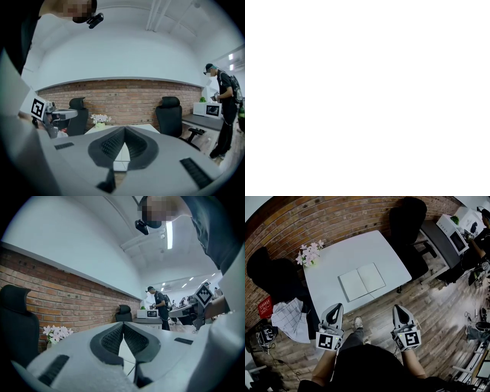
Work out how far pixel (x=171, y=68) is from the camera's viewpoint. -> 77.8 centimetres or so.
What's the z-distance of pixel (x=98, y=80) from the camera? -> About 87.1 centimetres.
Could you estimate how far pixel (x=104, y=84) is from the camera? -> I'd estimate 86.9 centimetres.
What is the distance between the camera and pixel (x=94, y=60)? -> Looks like 74.2 centimetres.
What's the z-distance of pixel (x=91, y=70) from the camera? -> Close to 73.2 centimetres.
